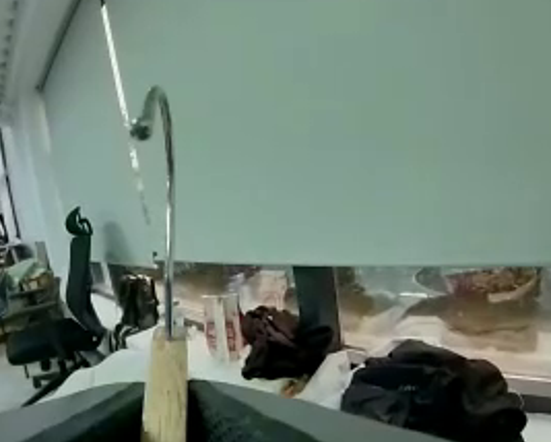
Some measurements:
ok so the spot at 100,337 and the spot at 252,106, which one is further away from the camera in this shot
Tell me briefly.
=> The spot at 100,337 is further away.
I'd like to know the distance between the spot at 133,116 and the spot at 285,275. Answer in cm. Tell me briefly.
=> approx 106 cm
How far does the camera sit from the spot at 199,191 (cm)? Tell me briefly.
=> It's about 117 cm away.
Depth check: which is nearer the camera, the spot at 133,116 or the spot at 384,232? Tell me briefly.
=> The spot at 384,232 is in front.
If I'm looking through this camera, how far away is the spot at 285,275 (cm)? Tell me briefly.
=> 143 cm or so.
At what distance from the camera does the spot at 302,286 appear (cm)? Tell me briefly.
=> 102 cm or so.
